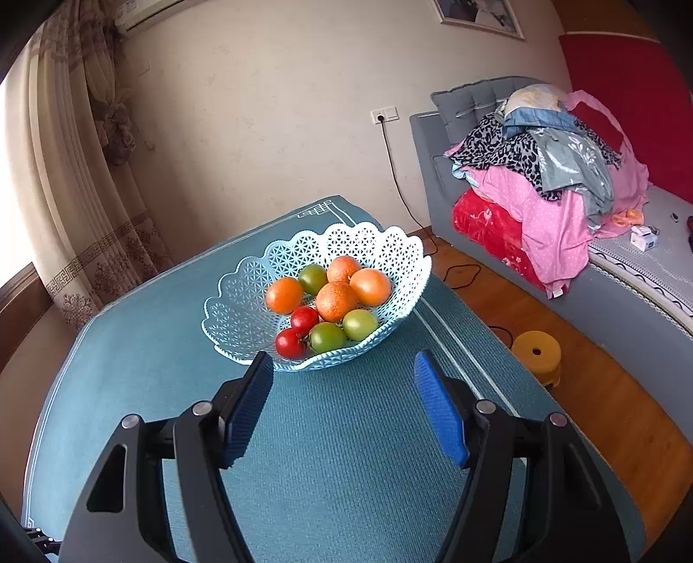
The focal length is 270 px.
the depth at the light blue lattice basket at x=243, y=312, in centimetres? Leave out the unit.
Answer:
26.3
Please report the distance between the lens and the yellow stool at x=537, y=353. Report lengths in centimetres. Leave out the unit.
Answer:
71.1
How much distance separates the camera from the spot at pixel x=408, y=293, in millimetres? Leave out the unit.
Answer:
232
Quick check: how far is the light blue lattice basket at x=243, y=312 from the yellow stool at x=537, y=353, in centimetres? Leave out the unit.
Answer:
90.9
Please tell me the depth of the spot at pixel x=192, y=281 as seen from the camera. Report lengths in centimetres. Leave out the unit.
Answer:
46.9
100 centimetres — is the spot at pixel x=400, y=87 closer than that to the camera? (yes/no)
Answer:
No.
